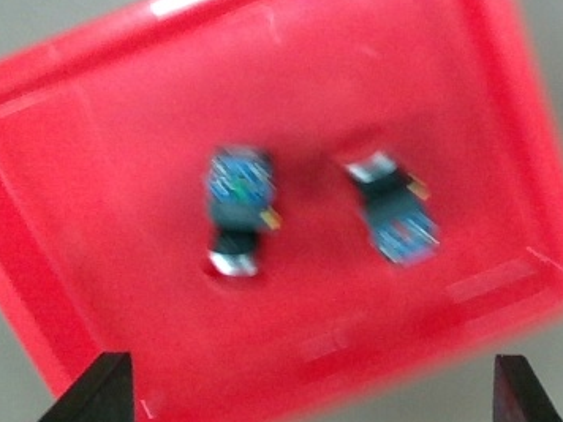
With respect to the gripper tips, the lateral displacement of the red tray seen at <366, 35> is 1.7 cm to the right.
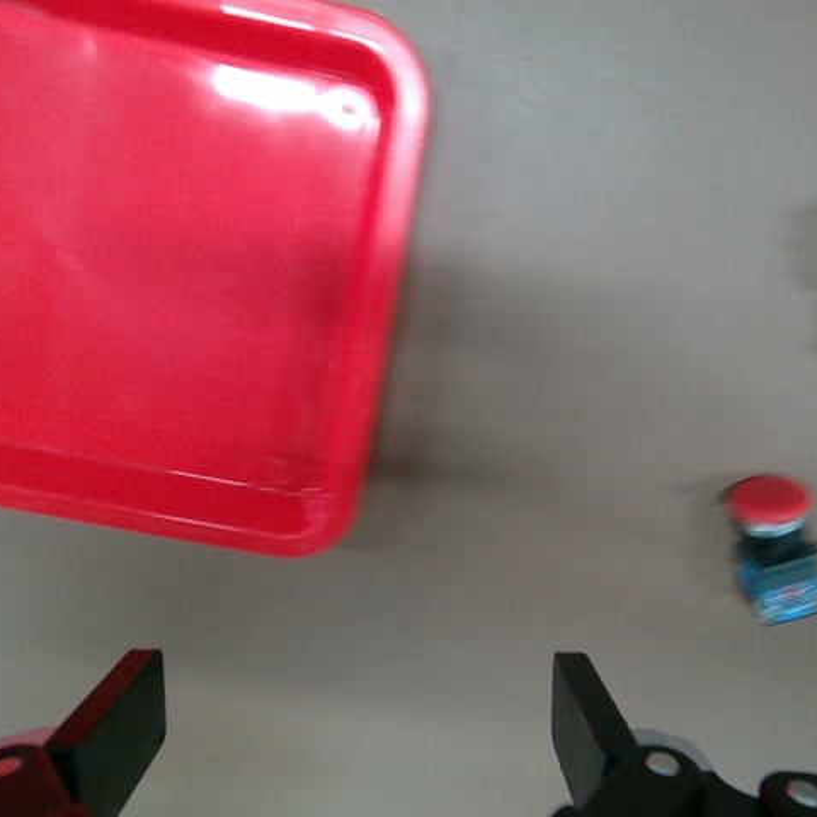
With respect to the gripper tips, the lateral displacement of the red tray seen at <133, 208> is 12.4 cm to the left.
